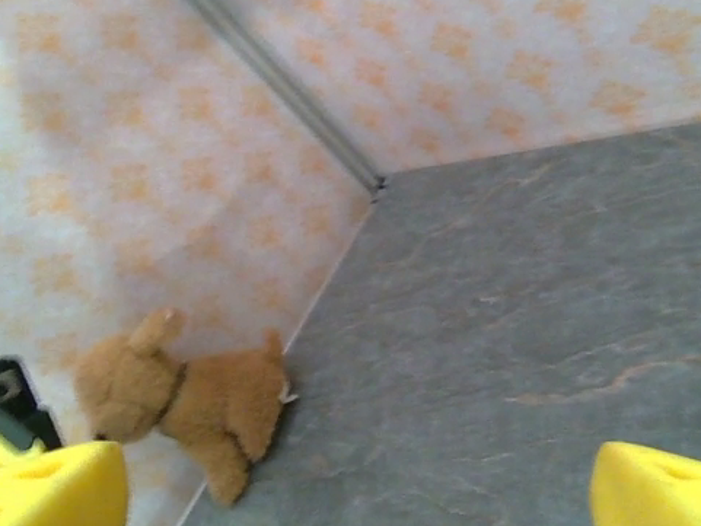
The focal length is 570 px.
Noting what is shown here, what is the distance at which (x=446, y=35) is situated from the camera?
634 mm

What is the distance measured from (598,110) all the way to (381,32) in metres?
0.268

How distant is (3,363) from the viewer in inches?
8.61

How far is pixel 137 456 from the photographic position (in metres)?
0.735

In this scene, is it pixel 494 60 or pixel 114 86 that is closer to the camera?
pixel 494 60

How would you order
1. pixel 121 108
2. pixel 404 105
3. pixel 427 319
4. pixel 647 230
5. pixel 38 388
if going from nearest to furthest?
1. pixel 647 230
2. pixel 427 319
3. pixel 38 388
4. pixel 121 108
5. pixel 404 105

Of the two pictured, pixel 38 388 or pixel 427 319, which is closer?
pixel 427 319

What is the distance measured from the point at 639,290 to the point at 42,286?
63.5 cm

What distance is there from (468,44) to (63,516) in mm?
639

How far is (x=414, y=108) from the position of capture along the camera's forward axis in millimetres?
765

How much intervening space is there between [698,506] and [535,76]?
61.3cm

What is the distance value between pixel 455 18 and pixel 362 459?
0.469 m

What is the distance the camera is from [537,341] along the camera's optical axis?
19.84 inches

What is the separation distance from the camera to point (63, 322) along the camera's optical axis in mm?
685

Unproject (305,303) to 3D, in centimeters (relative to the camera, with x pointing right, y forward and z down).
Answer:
(-7.0, 88.8, 6.3)

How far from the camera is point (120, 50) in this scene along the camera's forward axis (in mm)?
718

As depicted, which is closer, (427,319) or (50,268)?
(427,319)

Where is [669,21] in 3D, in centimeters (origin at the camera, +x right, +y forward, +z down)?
(27.9, 48.7, -21.1)

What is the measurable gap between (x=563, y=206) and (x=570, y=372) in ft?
0.656

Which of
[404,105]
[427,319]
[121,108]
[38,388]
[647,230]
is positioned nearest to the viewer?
[647,230]

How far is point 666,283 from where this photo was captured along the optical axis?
45.3 centimetres

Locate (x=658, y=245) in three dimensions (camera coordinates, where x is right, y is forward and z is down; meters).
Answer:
(0.263, 0.481, -0.015)

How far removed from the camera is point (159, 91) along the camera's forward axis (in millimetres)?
748
